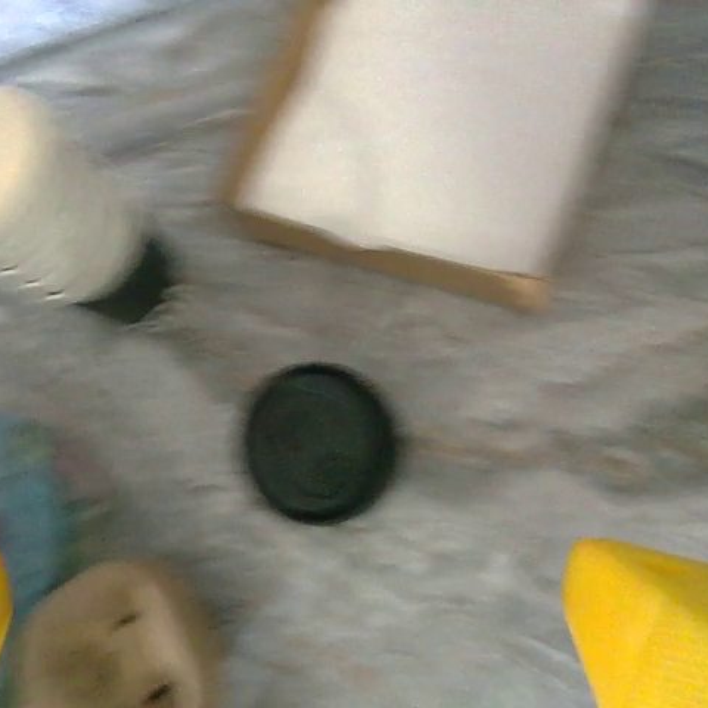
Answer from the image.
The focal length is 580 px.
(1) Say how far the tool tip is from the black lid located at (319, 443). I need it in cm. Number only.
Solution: 20.7
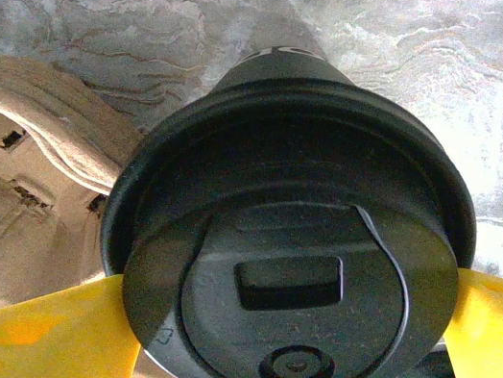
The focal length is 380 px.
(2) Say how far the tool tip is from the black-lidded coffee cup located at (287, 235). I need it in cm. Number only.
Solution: 2.9
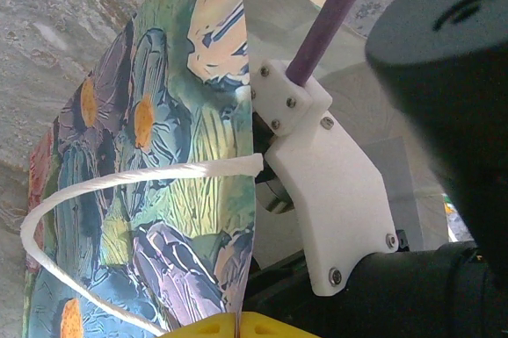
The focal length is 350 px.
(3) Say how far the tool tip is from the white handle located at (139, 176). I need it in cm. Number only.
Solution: 6.2
